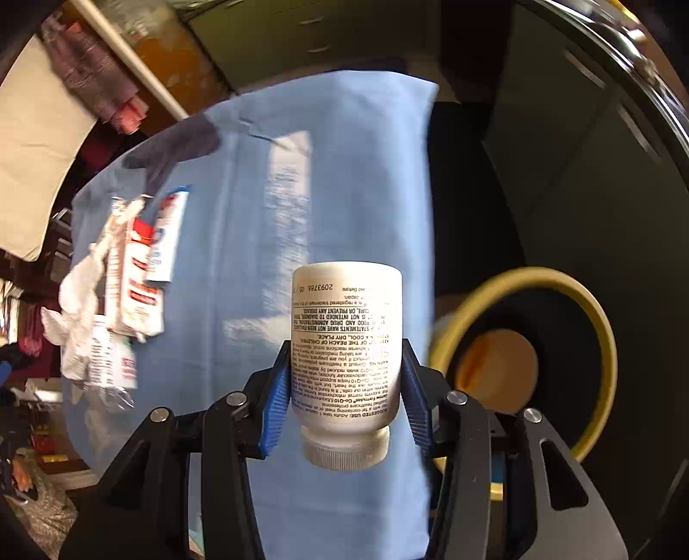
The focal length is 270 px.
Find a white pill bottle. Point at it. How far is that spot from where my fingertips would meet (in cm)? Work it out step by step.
Where the fingertips would meet: at (343, 357), depth: about 12.9 cm
White pill bottle: at (347, 340), depth: about 9.0 cm
Ahead = object depth - fingertip depth = 9.0 - 12.9 = -3.9 cm
Right of the fingertips: about 0.1 cm
Down from the fingertips: about -1.7 cm
Straight-line distance = sqrt(ahead^2 + right^2 + down^2) = sqrt((-3.9)^2 + 0.1^2 + (-1.7)^2) = 4.3 cm
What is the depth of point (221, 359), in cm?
19.9
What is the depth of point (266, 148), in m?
0.24
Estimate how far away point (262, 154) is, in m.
0.24
